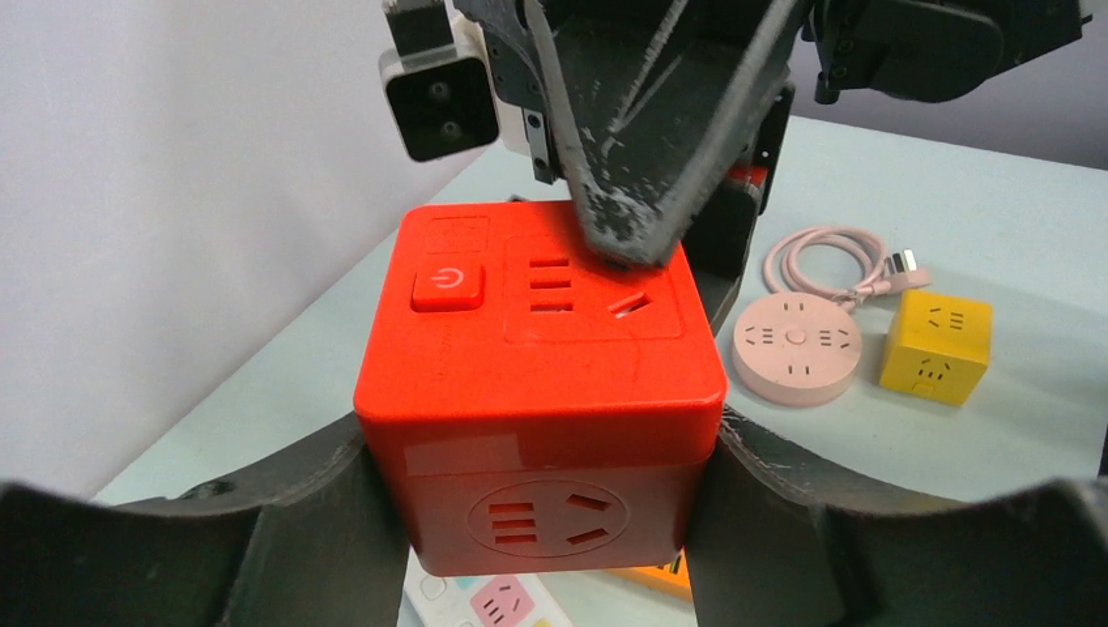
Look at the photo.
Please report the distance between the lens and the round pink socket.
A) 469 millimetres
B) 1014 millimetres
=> A)
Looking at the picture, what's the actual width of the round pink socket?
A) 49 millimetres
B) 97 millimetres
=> B)
